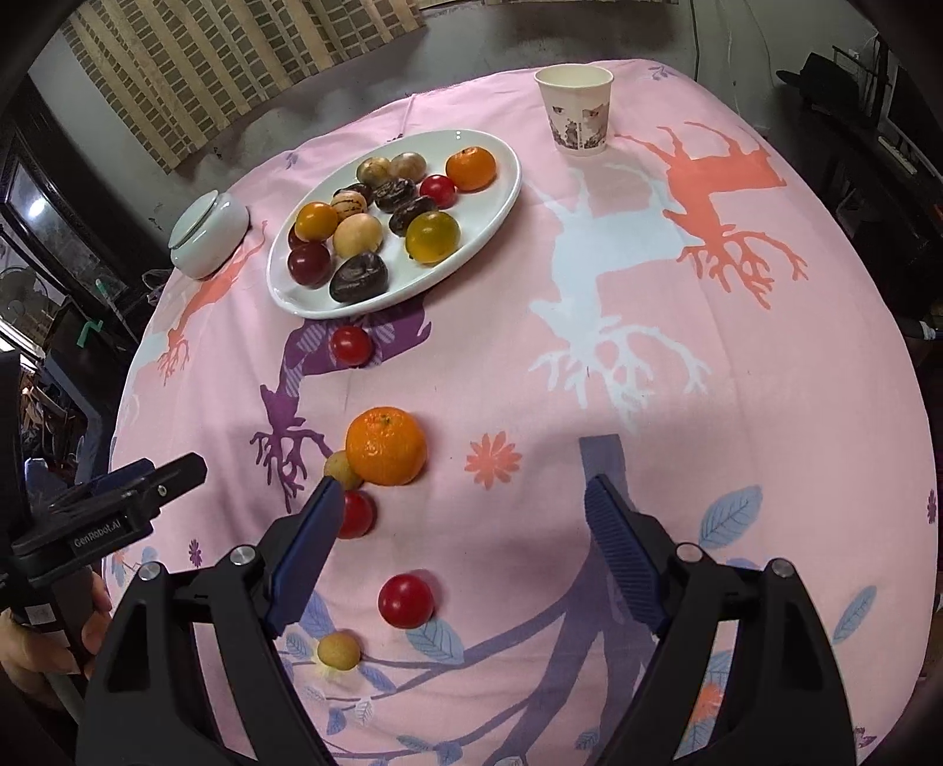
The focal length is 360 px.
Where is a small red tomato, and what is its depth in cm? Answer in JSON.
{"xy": [407, 604], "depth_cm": 16.2}
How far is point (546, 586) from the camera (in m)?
0.168
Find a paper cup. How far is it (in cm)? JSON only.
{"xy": [574, 91], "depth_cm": 21.7}
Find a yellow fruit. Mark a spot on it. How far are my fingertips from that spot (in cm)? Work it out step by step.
Where the fingertips would meet: pixel (470, 485), depth ≈ 12.9 cm
Yellow fruit: pixel (342, 469), depth ≈ 20.4 cm
Forward = object depth - fingertip depth = 20.4 - 12.9 = 7.5 cm
Right of the fingertips ≈ -7.6 cm
Down from the fingertips ≈ 1.4 cm
Straight-line distance = √(forward² + right² + down²) = √(7.5² + (-7.6)² + 1.4²) = 10.8 cm
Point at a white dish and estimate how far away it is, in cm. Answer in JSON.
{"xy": [404, 272], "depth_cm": 27.7}
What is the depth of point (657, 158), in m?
0.253
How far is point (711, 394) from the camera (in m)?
0.175
